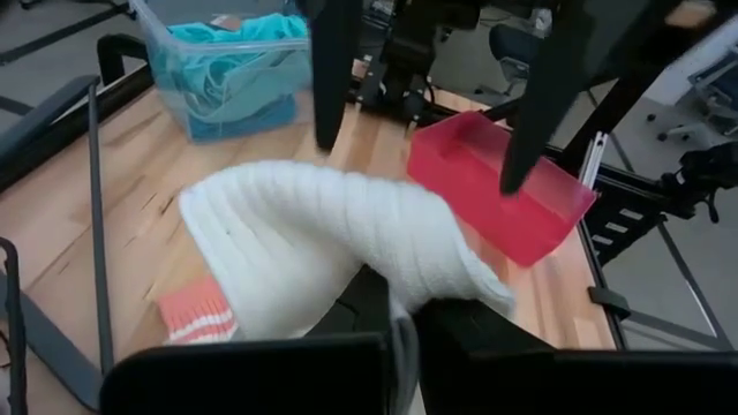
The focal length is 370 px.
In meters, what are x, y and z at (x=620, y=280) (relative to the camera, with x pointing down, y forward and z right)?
(0.336, 1.792, 1.207)

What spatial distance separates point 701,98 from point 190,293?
3986mm

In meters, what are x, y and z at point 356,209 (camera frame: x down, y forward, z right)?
(-0.001, 0.100, -0.004)

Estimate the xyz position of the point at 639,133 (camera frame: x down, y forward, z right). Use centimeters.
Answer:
(-61.6, 291.4, 211.0)

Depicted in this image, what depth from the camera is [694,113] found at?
3175 mm

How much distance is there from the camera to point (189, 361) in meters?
0.04

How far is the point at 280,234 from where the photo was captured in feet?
0.39

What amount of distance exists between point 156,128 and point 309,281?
0.50 m

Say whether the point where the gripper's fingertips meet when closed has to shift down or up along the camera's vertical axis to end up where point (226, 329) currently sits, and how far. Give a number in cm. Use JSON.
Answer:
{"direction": "down", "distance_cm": 8.8}

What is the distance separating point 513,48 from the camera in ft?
7.03

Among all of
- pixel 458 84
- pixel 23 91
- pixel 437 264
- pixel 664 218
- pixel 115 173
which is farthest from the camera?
pixel 458 84

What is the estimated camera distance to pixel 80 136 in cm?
45.9

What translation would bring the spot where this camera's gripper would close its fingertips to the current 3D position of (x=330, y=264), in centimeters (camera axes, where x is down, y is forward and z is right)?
(-0.3, 0.2, -2.2)

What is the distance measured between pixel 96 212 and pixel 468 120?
1.790 ft

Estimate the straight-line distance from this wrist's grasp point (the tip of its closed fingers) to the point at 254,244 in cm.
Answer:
4.9

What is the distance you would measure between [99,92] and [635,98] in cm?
79.0

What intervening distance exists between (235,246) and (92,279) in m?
0.32

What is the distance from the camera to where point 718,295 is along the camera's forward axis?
75.40 inches

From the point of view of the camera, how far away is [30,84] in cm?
159.4

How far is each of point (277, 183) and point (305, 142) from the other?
1.556 ft

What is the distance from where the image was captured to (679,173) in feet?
2.31

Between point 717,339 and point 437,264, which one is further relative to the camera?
point 717,339

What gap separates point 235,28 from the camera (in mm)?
562

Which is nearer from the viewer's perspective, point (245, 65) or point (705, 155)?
point (245, 65)

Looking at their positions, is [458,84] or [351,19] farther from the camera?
[458,84]

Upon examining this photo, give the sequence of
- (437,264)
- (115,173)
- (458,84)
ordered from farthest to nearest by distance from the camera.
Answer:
(458,84)
(115,173)
(437,264)

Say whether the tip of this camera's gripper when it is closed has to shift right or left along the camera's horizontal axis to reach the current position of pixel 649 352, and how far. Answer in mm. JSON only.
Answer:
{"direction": "right", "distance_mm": 17}
